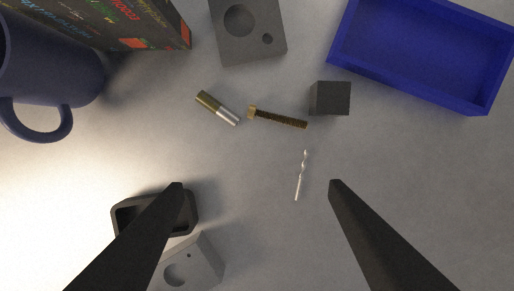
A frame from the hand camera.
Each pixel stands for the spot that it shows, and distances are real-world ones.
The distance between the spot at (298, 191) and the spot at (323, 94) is 4 inches.
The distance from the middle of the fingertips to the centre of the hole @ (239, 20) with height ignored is 6 inches.
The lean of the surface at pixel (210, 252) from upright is 0 deg.
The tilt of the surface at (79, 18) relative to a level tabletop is 90 deg.
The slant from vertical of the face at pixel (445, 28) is 90 deg.
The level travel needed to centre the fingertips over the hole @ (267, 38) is 5 inches.
